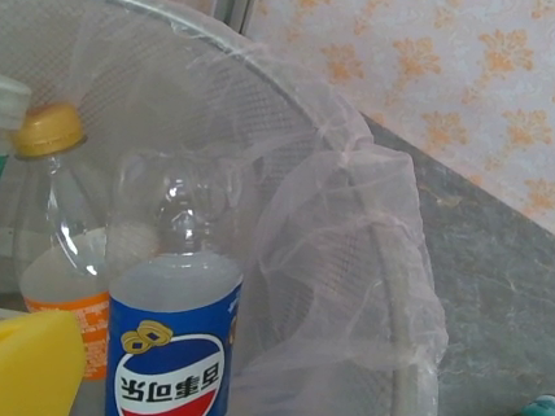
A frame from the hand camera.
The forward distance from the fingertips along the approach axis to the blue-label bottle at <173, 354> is 3 in.
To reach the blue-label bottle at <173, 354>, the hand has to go left.
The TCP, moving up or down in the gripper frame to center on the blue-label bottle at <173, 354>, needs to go 4 in down.
